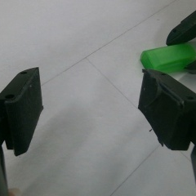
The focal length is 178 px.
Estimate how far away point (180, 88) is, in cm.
8.3
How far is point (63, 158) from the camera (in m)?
0.121
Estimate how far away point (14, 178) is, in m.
0.114
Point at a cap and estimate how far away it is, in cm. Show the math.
Position in the image: (170, 57)
Edge pixels: (166, 47), (171, 71)
Span in the image = sqrt((171 - 166)**2 + (71 - 47)**2) = 25 px
Real span ~ 2.2 cm
Depth = focal length * real span / span in the image = 178 * 2.2 / 25 = 15.7 cm
